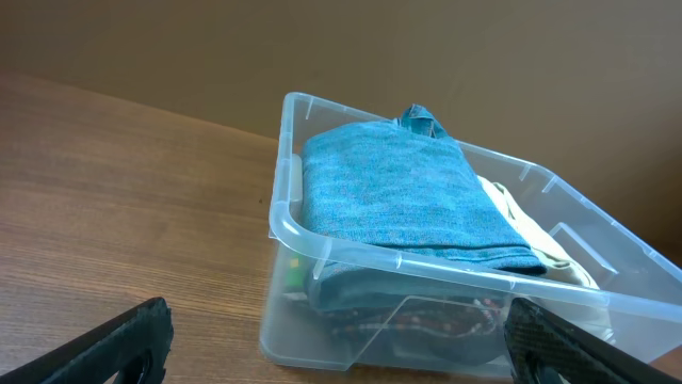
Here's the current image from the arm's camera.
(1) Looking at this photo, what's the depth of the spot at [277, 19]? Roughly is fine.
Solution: 50 centimetres.
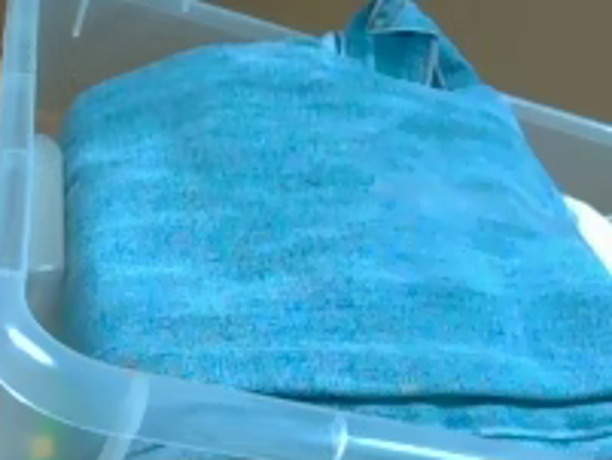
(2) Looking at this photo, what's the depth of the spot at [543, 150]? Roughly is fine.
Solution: 49 centimetres.
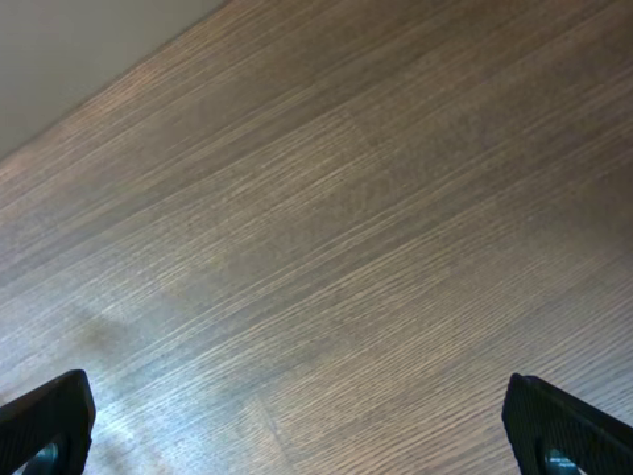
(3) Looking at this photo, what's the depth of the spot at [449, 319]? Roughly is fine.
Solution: 30 centimetres.
